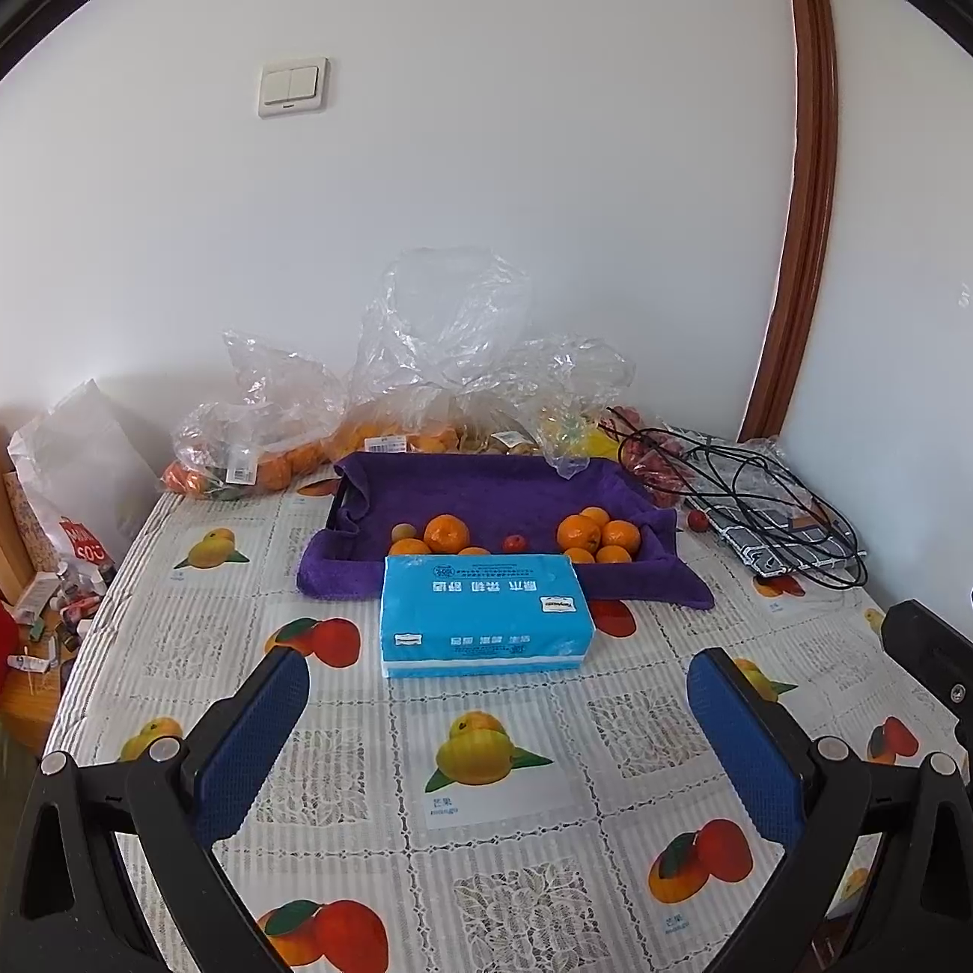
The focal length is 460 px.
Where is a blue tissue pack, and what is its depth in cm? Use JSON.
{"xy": [466, 613], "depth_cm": 32.4}
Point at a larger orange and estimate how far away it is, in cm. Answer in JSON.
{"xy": [445, 535], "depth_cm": 43.0}
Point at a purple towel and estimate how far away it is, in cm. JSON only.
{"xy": [499, 495], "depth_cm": 55.1}
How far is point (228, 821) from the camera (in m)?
0.061
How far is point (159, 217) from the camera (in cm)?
39.2
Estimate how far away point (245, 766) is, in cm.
7.2
